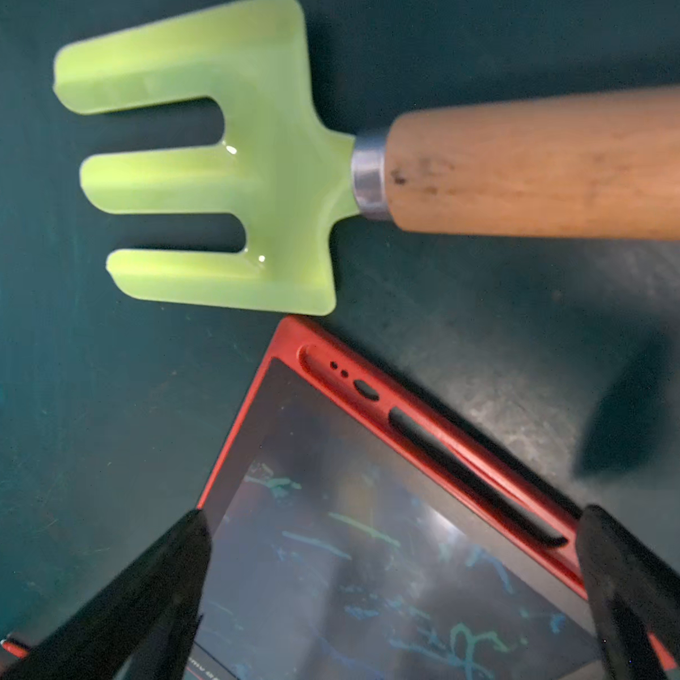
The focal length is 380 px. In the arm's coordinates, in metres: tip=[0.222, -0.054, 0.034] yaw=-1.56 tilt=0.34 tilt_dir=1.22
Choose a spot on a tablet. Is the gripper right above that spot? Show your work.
Tablet: pixel (393, 558)
Spot straight below the gripper: (415, 462)
Error right in the image: about -0.007 m
Error up in the image: about -0.044 m
Image right, in the arm's axes = (cos(yaw), sin(yaw)) = (cos(-1.56), sin(-1.56)) = (0.011, -1.000)
Image up, in the arm's axes = (-sin(yaw), cos(yaw)) = (1.000, 0.011)
Move = error right * image right + error up * image up = -0.007 * (0.011, -1.000) + (-0.044) * (1.000, 0.011) = (-0.044, 0.007) m
Goal = tip + move = (0.222, -0.054) + (-0.044, 0.007) = (0.178, -0.047) m
Distance to move = sqrt((-0.044)^2 + 0.007^2) = 0.045 m
Lined up (within 0.02 m)? 0.045 >= 0.02, so no
